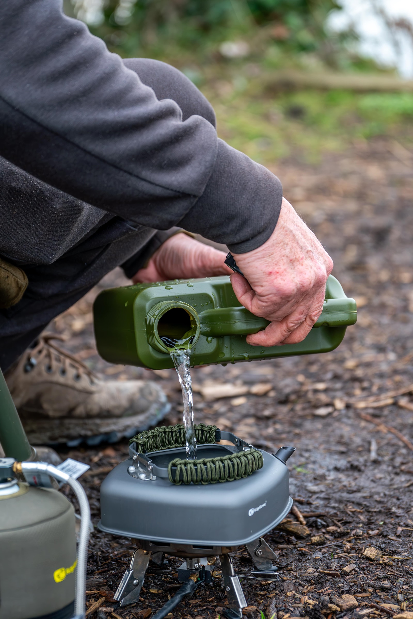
Input: What's the camera depth reading for the hiking boot @ (x=78, y=399) (m)? Format: JSON
Output: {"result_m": 0.964}
Input: distance the boot sole @ (x=92, y=428) and the hiking boot @ (x=78, y=399)
Answer in m. Format: JSON
Output: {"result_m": 0.034}
